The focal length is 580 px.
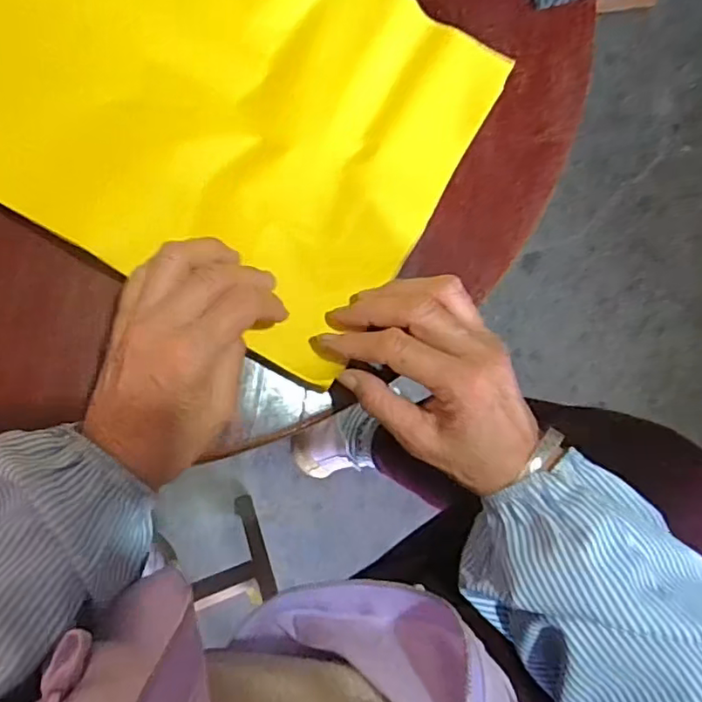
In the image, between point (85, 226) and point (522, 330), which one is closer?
point (85, 226)

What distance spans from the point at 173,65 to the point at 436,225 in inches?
8.38

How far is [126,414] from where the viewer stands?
0.952 ft

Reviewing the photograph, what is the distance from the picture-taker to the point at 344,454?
77.3 cm

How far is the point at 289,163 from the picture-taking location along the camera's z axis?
38.2 centimetres

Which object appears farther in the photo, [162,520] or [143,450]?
[162,520]

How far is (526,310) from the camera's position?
3.304 feet

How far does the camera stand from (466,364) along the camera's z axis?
328 millimetres

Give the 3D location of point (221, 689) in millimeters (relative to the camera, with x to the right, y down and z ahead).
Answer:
(-53, 136, 229)

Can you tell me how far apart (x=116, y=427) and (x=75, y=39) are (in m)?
0.258

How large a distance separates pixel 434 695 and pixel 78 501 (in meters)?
0.179

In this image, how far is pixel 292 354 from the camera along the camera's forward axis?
37.7cm

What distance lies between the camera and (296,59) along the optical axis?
392 mm

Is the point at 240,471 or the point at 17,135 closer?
the point at 17,135

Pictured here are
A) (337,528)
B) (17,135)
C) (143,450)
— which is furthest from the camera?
(337,528)

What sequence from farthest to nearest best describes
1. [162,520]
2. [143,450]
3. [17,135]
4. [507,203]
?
[162,520]
[507,203]
[17,135]
[143,450]

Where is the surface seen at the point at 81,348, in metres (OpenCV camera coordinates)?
(-0.176, -0.002, 0.358)

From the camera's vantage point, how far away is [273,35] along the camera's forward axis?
1.280ft

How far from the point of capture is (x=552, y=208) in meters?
1.031

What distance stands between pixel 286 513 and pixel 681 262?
933 mm

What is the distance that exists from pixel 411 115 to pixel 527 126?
0.336 ft

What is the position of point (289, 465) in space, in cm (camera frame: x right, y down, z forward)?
(-10.0, 17.4, 88.8)

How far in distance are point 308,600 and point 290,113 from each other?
30.2cm
